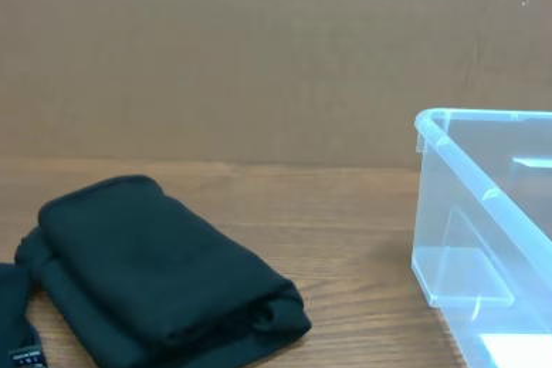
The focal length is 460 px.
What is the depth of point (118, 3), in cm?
52.5
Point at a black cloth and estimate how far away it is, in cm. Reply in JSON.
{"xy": [178, 307], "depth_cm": 28.7}
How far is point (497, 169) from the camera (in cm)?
39.1
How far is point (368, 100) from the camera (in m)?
0.58
